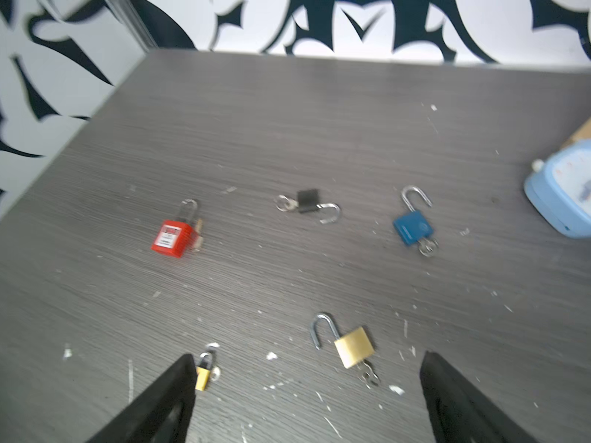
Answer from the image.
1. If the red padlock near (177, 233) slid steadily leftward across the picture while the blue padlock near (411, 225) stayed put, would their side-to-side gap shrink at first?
no
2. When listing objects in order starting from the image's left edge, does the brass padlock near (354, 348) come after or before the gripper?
after
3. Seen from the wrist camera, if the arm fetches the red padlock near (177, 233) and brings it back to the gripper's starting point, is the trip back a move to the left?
no
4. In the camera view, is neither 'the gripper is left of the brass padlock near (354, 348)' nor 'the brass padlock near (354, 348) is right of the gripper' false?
yes
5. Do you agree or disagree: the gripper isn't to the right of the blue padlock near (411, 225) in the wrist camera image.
agree
